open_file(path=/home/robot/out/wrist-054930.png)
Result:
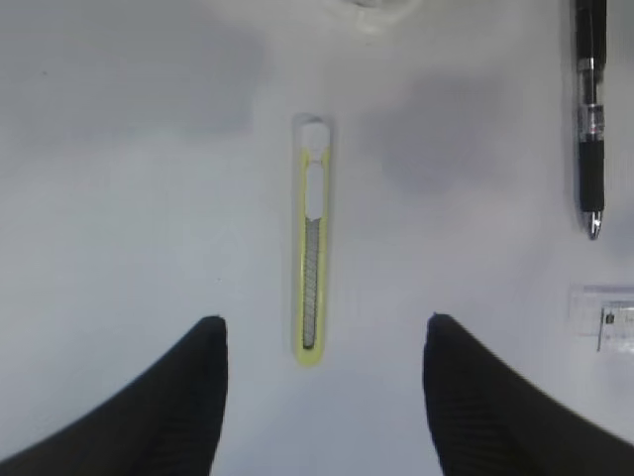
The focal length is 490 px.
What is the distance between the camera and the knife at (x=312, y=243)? Roughly 25.6 centimetres from the viewpoint.
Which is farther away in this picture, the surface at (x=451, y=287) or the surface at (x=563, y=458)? Looks like the surface at (x=451, y=287).
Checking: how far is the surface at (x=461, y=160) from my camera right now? I'd say 26.1 centimetres.
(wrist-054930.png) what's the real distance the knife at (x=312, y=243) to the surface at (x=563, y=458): They're about 19.6 centimetres apart.
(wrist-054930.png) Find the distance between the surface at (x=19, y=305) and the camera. It's roughly 24.6 centimetres from the lens.
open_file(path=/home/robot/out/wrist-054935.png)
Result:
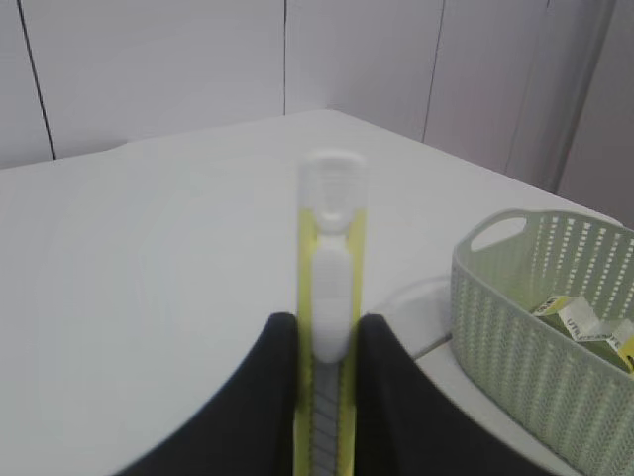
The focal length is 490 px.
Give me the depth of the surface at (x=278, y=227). Roughly 55.6 centimetres.
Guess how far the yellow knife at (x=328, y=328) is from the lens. I'd say 10.6 centimetres.
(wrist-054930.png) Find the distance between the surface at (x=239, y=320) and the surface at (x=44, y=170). 12.1 centimetres
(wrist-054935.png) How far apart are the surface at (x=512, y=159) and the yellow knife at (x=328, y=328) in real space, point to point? 152.5 centimetres
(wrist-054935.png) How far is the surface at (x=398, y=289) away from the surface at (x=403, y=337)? Around 6.6 centimetres, point to point.
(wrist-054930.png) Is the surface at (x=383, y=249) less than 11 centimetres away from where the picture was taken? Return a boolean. False
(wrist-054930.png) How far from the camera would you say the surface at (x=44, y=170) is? The depth is 23.9 centimetres.
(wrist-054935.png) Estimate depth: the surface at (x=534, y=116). It's 145.6 centimetres away.
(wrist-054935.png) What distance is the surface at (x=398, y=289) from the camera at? Close to 46.0 centimetres.
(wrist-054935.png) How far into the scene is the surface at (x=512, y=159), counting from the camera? The depth is 149.5 centimetres.
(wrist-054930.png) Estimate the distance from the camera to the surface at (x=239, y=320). Around 25.9 centimetres.
